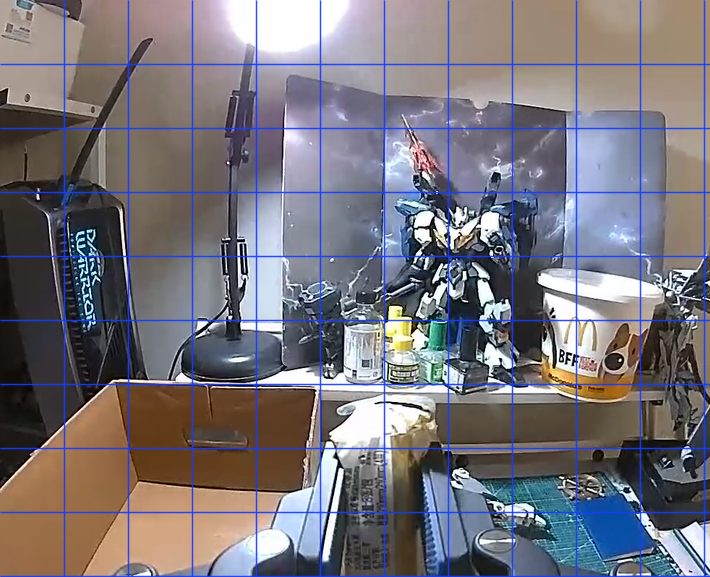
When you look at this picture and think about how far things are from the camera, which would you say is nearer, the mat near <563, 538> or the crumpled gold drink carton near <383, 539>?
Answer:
the crumpled gold drink carton
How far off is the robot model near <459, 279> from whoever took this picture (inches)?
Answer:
21.4 inches
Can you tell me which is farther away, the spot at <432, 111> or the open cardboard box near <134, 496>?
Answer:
the spot at <432, 111>
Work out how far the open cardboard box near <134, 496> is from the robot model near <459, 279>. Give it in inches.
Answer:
20.3 inches
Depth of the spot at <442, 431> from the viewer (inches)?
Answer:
24.9 inches
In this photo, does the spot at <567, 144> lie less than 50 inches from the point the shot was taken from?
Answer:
yep
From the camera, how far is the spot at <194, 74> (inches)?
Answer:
25.0 inches
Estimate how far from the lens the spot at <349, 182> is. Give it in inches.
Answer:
24.2 inches
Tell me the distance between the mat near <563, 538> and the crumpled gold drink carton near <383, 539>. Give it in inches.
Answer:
18.5 inches
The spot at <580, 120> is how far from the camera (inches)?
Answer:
23.5 inches
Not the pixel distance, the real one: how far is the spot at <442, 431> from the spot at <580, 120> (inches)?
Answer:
20.8 inches
